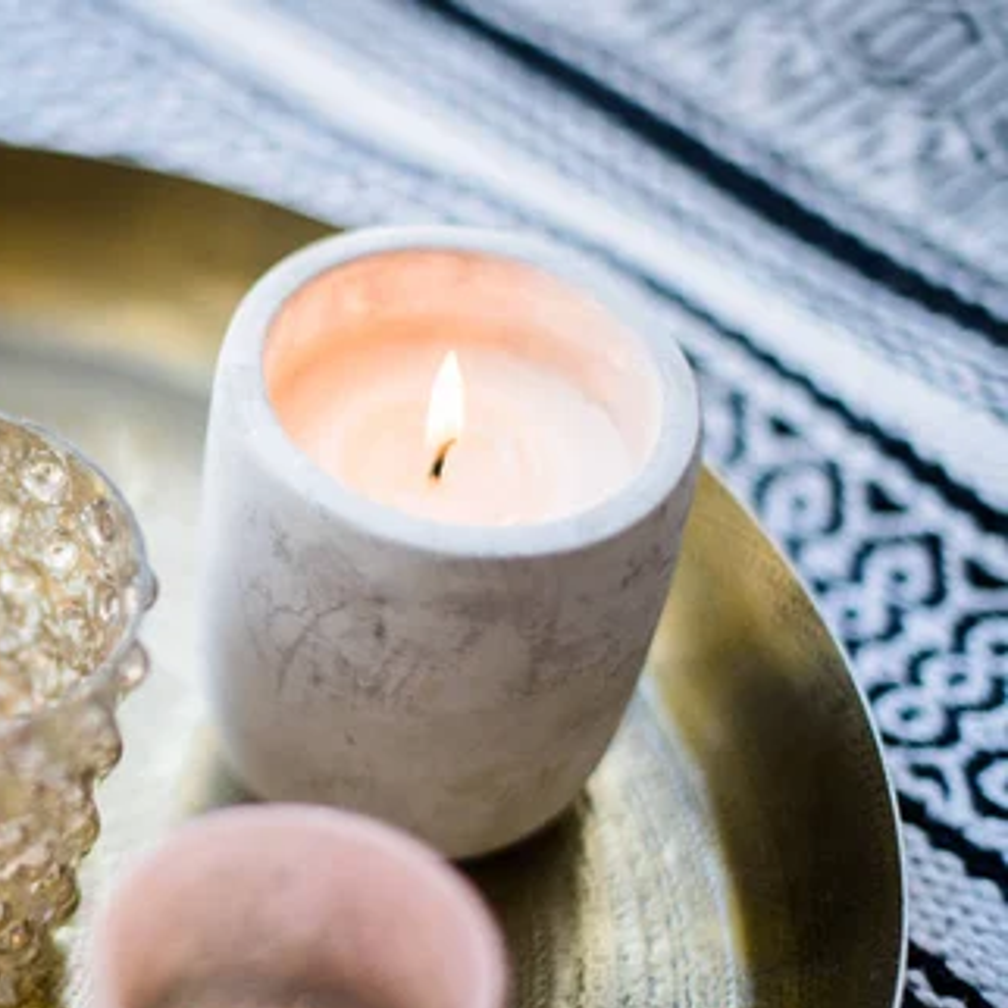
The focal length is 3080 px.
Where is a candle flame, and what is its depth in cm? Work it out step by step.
Pixel: (446, 411)
Edge pixels: (439, 477), (452, 352)
Apparent span = sqrt((452 - 439)^2 + (477 - 352)^2) = 126 px
Real span: about 2.1 cm
Distance = focal length * real span / apparent span = 3080 * 2.1 / 126 = 51.3 cm
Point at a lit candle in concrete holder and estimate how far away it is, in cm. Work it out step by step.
Pixel: (439, 530)
Edge pixels: (402, 824), (477, 236)
Apparent span = sqrt((477 - 402)^2 + (824 - 236)^2) = 593 px
Real span: about 9.4 cm
Distance = focal length * real span / apparent span = 3080 * 9.4 / 593 = 48.8 cm
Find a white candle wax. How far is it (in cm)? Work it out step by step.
Pixel: (483, 458)
Edge pixels: (280, 402), (637, 468)
Apparent span = sqrt((637 - 280)^2 + (468 - 402)^2) = 363 px
Real span: about 6.0 cm
Distance = focal length * real span / apparent span = 3080 * 6.0 / 363 = 50.9 cm
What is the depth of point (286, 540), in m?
0.471
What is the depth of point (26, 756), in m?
0.446
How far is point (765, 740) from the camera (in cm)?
53.6
